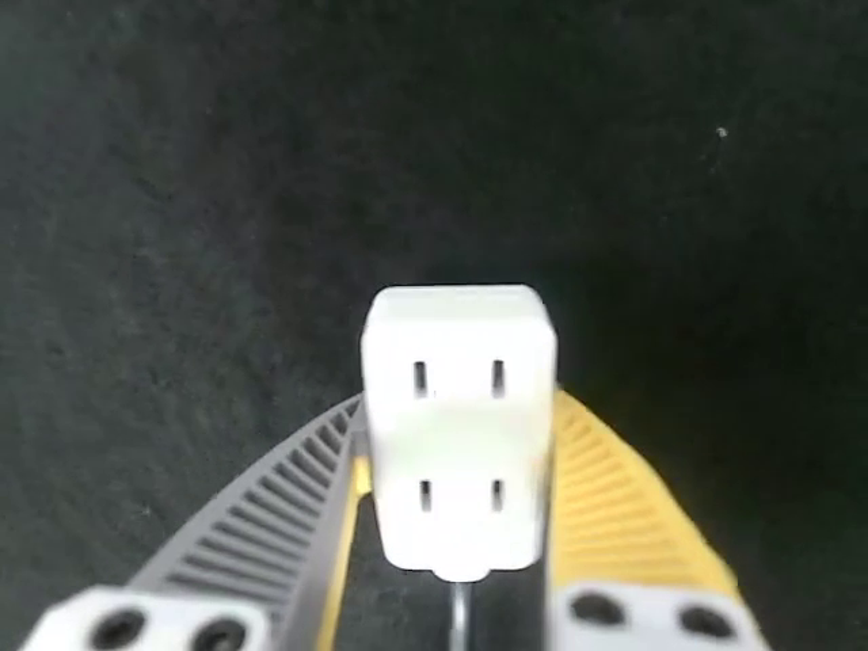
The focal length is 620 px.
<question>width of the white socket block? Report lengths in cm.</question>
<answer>3.0 centimetres</answer>
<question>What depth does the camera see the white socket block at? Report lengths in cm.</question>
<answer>9.4 centimetres</answer>
